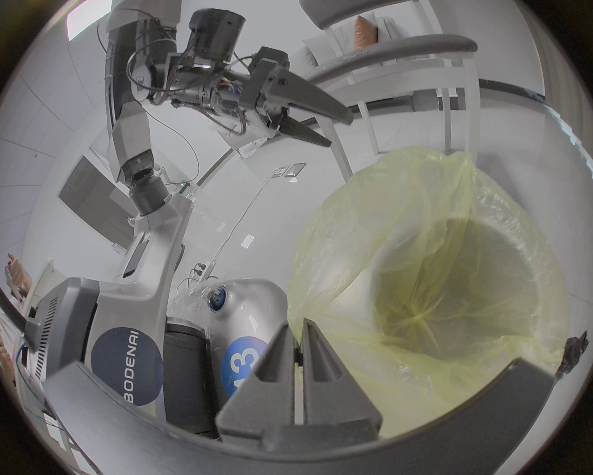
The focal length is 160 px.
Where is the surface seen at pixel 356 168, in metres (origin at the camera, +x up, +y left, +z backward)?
(0.333, -0.293, -0.711)

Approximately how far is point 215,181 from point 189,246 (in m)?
1.43

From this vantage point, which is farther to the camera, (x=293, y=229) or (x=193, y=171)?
(x=193, y=171)

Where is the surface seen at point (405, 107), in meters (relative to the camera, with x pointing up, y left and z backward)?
(0.939, -0.789, -0.808)

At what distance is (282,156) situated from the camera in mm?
1305

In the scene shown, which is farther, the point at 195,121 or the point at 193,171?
the point at 193,171

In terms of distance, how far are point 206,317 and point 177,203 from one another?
25.0cm

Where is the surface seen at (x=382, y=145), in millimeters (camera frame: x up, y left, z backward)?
(479, -448, -700)

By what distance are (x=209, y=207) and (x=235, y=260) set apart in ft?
3.85

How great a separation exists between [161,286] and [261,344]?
157mm

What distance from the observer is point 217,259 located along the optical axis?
0.90 meters

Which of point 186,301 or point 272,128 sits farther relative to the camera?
point 186,301

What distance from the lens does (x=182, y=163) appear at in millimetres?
2835

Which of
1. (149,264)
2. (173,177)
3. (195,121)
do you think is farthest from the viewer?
(173,177)

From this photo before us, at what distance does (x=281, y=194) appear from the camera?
3.000 ft

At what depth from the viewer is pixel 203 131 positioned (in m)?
2.69

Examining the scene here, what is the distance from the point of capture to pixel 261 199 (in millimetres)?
1020

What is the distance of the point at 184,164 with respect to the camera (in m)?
2.86

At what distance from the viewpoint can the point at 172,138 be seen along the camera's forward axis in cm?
242.8

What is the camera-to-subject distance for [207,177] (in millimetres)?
3157

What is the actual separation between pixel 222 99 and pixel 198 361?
0.35 m

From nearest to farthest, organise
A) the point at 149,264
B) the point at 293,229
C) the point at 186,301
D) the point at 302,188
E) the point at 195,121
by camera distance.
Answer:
the point at 149,264
the point at 186,301
the point at 293,229
the point at 302,188
the point at 195,121

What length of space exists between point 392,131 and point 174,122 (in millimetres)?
3787
